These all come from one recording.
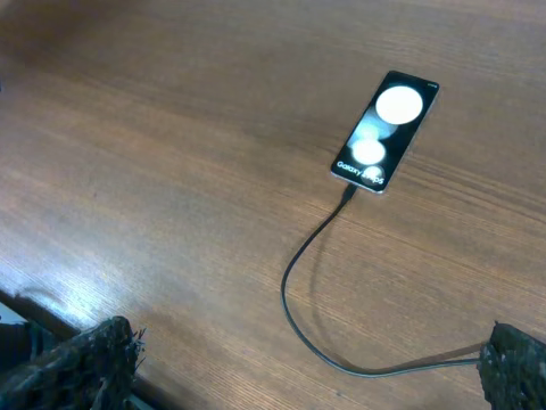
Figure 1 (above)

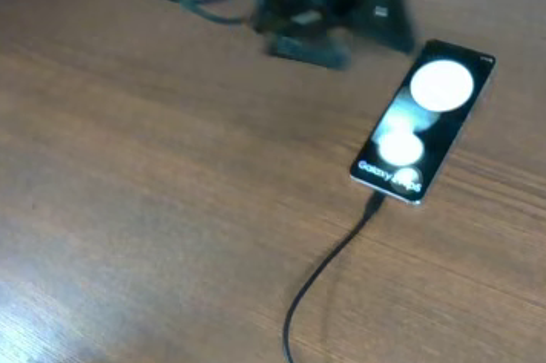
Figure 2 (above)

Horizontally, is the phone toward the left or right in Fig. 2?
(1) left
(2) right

2

